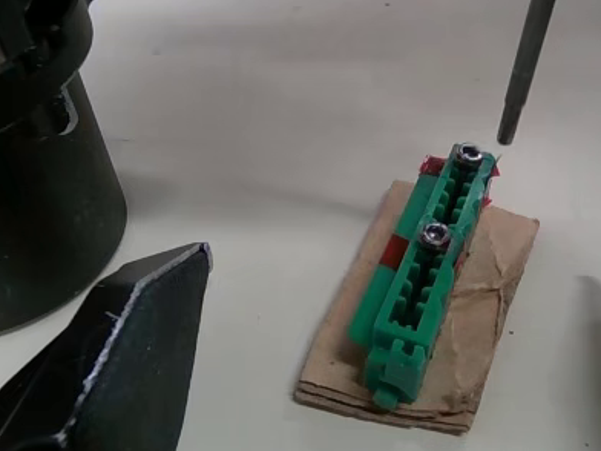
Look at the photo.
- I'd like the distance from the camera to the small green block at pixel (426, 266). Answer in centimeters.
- It's 9.4 cm away.
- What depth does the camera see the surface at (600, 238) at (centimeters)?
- The camera is 11.1 cm from the surface at (600, 238).
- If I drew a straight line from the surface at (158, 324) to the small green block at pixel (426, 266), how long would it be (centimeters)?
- I'd say 4.1 cm.
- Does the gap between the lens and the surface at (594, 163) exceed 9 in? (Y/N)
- N
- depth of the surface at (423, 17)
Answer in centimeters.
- Estimated at 17.2 cm.
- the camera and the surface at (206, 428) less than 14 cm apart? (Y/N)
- Y
